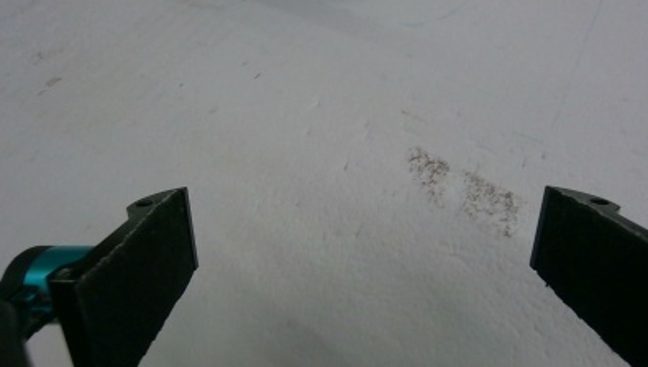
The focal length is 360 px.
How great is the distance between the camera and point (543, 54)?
191mm

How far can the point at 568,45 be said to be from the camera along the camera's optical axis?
194 millimetres

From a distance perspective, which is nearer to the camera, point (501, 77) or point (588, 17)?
point (501, 77)

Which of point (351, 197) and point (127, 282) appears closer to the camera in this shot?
point (127, 282)

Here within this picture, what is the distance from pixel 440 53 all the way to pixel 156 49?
170 millimetres

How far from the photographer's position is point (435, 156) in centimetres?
16.1

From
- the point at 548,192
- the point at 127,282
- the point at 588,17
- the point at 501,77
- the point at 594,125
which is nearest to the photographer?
the point at 127,282

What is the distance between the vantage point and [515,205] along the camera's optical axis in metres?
0.14

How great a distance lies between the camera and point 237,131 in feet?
0.59

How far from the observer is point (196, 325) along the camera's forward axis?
0.428 feet

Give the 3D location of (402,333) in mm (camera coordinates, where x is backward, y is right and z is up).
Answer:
(-123, 27, -52)

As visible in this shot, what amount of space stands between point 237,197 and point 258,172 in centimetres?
1.5

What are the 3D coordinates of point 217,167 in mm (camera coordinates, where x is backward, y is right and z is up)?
(-168, -50, 7)

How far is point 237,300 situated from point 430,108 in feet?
0.41

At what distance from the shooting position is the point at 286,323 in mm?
128

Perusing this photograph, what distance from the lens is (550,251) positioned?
8.6cm

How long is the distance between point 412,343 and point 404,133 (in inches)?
3.66

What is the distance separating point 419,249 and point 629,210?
0.279 feet

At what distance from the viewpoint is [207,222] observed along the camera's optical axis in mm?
153

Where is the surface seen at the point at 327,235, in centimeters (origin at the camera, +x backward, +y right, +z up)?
(-14.6, 0.1, -2.1)

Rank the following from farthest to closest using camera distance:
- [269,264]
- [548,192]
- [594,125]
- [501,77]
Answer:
[501,77]
[594,125]
[269,264]
[548,192]

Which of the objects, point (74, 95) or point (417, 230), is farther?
point (74, 95)

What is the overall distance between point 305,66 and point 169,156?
0.290 feet
